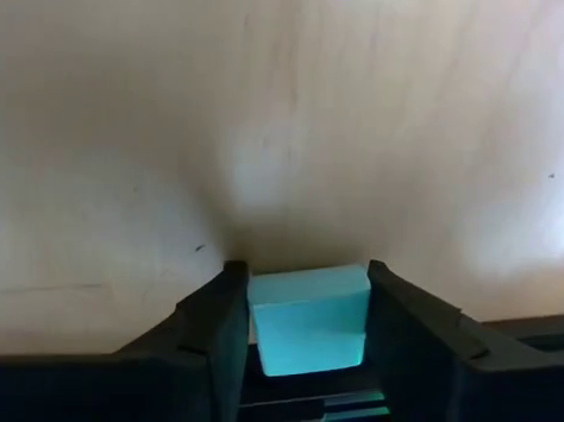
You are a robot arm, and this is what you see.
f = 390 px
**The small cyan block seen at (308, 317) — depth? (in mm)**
94 mm

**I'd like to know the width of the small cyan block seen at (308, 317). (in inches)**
1.1 in

